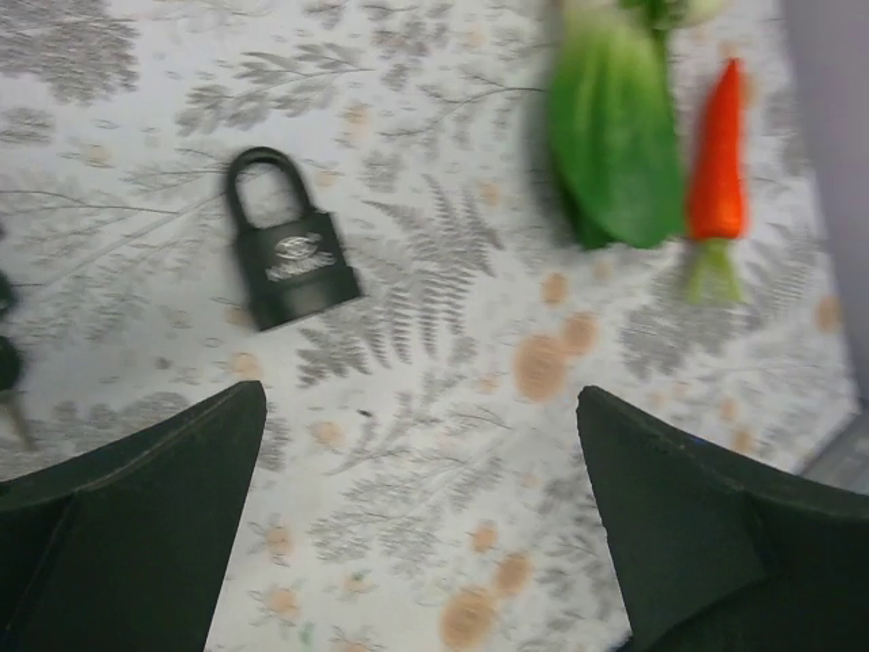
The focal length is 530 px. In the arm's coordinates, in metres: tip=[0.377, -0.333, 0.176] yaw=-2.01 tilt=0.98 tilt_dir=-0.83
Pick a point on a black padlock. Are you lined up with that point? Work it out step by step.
Black padlock: pixel (296, 272)
Where the gripper would land if lowered vertically: (278, 364)
Gap right in the image ≈ 0.001 m
Gap up in the image ≈ 0.047 m
Image right, in the arm's axes = (cos(yaw), sin(yaw)) = (cos(-2.01), sin(-2.01)) = (-0.425, -0.905)
Image up, in the arm's axes = (-sin(yaw), cos(yaw)) = (0.905, -0.425)
Move = gap right * image right + gap up * image up = 0.001 * (-0.425, -0.905) + 0.047 * (0.905, -0.425) = (0.042, -0.021) m
New position = tip + move = (0.377, -0.333) + (0.042, -0.021) = (0.419, -0.354) m
Length of the move = sqrt(0.042^2 + (-0.021)^2) = 0.047 m
Lined up (within 0.02 m)? 0.047 >= 0.02, so no
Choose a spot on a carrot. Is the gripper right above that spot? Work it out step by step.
Carrot: pixel (716, 197)
Where the gripper would land if lowered vertically: (278, 364)
Gap right in the image ≈ 0.314 m
Gap up in the image ≈ 0.120 m
Image right, in the arm's axes = (cos(yaw), sin(yaw)) = (cos(-2.01), sin(-2.01)) = (-0.425, -0.905)
Image up, in the arm's axes = (-sin(yaw), cos(yaw)) = (0.905, -0.425)
Move = gap right * image right + gap up * image up = 0.314 * (-0.425, -0.905) + 0.120 * (0.905, -0.425) = (-0.025, -0.335) m
New position = tip + move = (0.377, -0.333) + (-0.025, -0.335) = (0.352, -0.668) m
Length of the move = sqrt((-0.025)^2 + (-0.335)^2) = 0.336 m
Lined up (within 0.02 m)? 0.336 >= 0.02, so no
